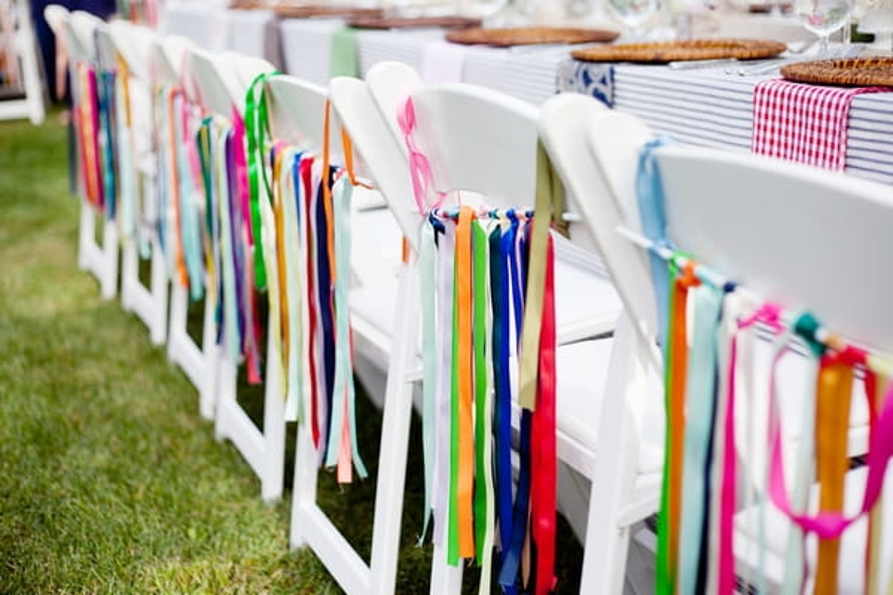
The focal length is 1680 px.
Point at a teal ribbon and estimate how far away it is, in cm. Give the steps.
Location: (341, 330)
Opposite edges: (341, 179), (362, 476)
Size in the image = sqrt((362 - 341)^2 + (476 - 179)^2) = 298 px
True size: about 44.1 cm
Depth = focal length * true size / size in the image = 1680 * 44.1 / 298 = 248.6 cm
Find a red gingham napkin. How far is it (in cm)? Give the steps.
Location: (802, 121)
Opposite edges: (753, 116), (849, 125)
Size in the image = sqrt((849 - 753)^2 + (125 - 116)^2) = 96 px
True size: about 12.9 cm
Depth = focal length * true size / size in the image = 1680 * 12.9 / 96 = 225.8 cm
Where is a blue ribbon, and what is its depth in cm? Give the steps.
Location: (502, 387)
Opposite edges: (496, 229), (505, 554)
Size in the image = sqrt((505 - 496)^2 + (554 - 229)^2) = 325 px
True size: about 41.9 cm
Depth = focal length * true size / size in the image = 1680 * 41.9 / 325 = 216.6 cm
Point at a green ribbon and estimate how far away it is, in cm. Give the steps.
Location: (481, 399)
Opposite edges: (475, 220), (487, 583)
Size in the image = sqrt((487 - 475)^2 + (583 - 220)^2) = 363 px
True size: about 47.9 cm
Depth = focal length * true size / size in the image = 1680 * 47.9 / 363 = 221.7 cm
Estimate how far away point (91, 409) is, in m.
3.483
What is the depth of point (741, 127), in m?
2.377
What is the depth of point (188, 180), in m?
3.275
